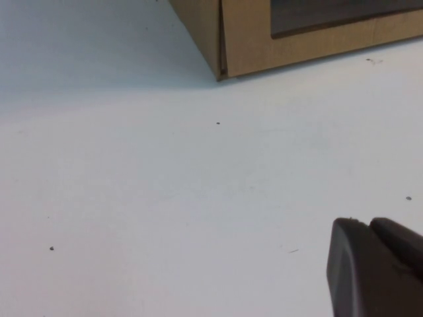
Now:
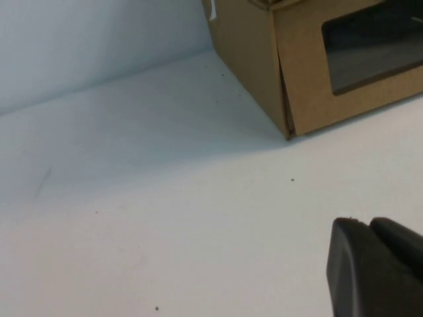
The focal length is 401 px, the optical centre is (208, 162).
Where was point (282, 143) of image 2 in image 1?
[212, 84]
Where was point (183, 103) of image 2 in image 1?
[108, 25]
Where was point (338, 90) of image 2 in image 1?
[277, 33]
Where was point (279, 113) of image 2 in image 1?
[212, 50]
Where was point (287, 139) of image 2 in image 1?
[218, 79]
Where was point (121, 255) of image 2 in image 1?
[16, 187]
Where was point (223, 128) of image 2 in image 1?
[150, 59]
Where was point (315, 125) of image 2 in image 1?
[249, 68]
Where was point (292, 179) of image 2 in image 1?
[217, 123]
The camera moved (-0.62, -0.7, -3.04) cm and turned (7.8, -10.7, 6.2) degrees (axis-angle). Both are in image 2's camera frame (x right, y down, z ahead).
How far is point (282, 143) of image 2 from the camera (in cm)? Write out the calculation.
Match in image 1: (212, 84)
Lens distortion: small
Corrected for the turn = (212, 84) rotated by (-7.8, 10.7, -6.2) degrees = (282, 135)
Shift in y = 135 − 143 = -8 px, too small to triangulate
Estimated depth ≈ 43.0 cm
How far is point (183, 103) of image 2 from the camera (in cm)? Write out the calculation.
Match in image 1: (108, 25)
Lens distortion: small
Corrected for the turn = (108, 25) rotated by (-7.8, 10.7, -6.2) degrees = (177, 94)
Shift in y = 94 − 103 = -9 px, too small to triangulate
Estimated depth ≈ 58.3 cm
